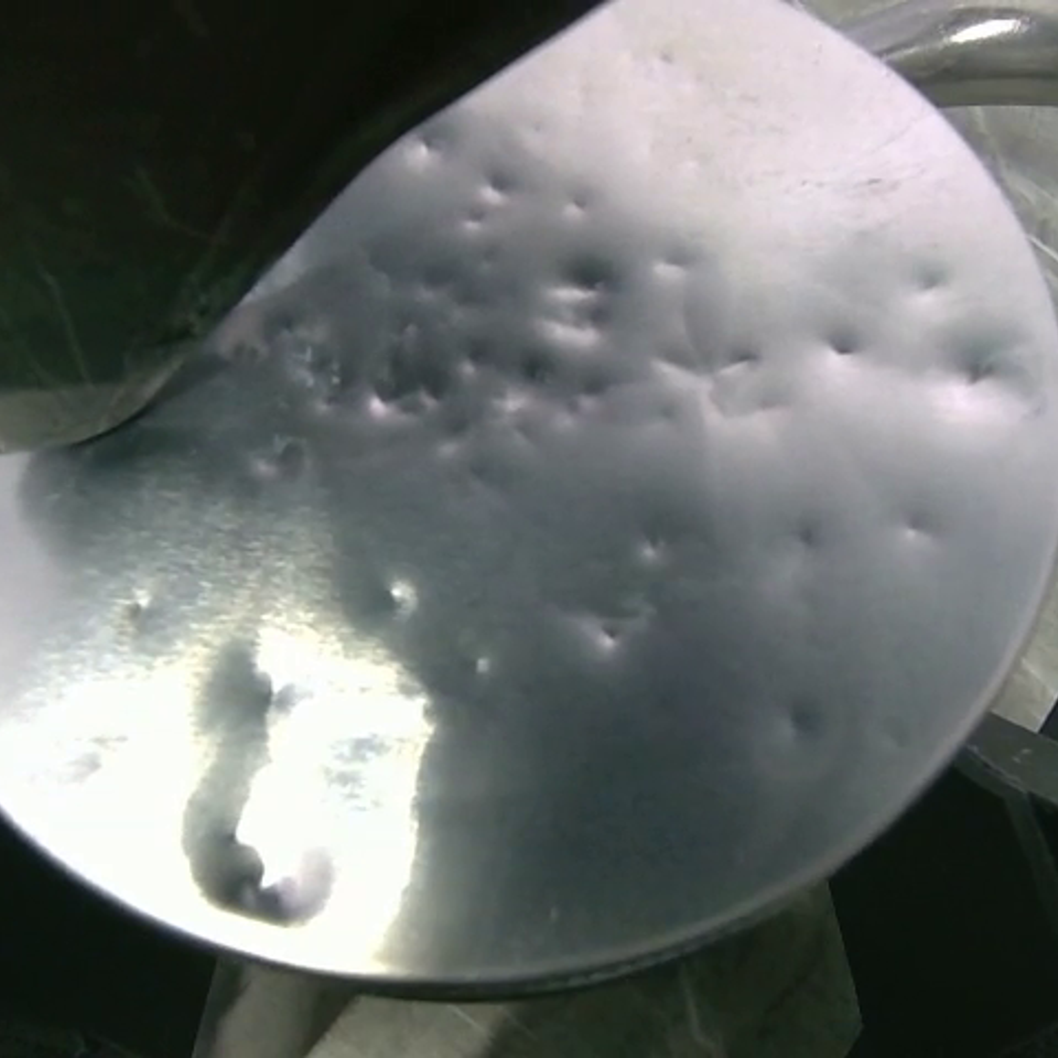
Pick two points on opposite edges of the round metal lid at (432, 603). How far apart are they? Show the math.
Actual size: about 7.8 cm
Edges: (27, 835), (1032, 260)
Size in the image = sqrt((1032 - 27)^2 + (835 - 260)^2) = 1158 px
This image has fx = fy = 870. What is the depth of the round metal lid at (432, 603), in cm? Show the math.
Distance = focal length * actual size / size in the image = 870 * 7.8 / 1158 = 5.9 cm
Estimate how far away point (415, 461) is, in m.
0.058
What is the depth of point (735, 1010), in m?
0.125
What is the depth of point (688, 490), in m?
0.057
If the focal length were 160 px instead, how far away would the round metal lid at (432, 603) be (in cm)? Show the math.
Distance = focal length * actual size / size in the image = 160 * 7.8 / 1158 = 1.1 cm
